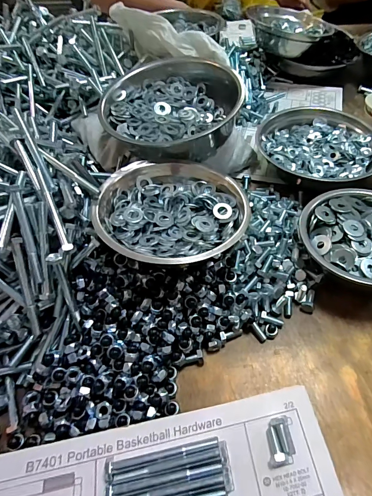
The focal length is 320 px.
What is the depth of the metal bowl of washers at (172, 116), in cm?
51.9
